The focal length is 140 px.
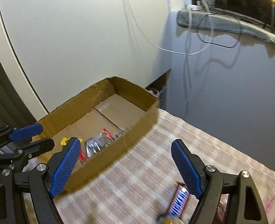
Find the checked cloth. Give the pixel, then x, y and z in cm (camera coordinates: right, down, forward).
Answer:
(135, 185), at (-0.1, 12.8, 21.4)

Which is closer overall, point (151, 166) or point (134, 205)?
point (134, 205)

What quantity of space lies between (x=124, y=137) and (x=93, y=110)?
16.2 cm

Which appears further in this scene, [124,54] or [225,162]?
[124,54]

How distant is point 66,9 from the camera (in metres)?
0.224

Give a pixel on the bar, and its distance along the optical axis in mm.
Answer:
(179, 201), 170 mm

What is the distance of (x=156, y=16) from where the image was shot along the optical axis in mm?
458

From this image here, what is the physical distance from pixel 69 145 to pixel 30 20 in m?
0.298

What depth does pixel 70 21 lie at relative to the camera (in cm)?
25.3

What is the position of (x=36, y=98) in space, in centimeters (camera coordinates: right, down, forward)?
(-25.4, -2.9, 27.6)

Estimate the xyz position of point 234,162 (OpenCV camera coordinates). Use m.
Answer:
(0.197, 0.104, 0.208)

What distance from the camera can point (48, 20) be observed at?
0.687 feet

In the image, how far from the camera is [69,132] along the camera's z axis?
303mm

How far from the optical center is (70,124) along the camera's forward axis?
320mm

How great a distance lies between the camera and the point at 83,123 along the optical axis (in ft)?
1.059

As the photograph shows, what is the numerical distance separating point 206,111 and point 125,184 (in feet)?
2.126

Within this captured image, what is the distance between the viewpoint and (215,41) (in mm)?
448

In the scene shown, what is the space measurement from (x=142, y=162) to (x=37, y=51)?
0.334 metres

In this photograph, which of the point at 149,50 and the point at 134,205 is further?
the point at 149,50
